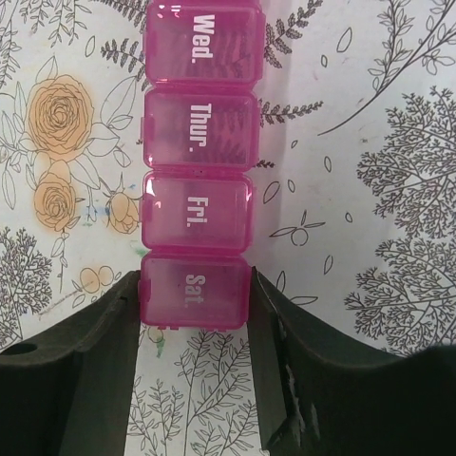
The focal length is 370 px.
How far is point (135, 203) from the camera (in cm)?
16.9
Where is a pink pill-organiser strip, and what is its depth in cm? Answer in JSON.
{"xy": [203, 45], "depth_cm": 12.2}
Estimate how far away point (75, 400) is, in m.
0.07
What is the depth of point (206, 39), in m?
0.12
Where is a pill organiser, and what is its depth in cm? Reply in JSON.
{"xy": [186, 290], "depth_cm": 13.4}
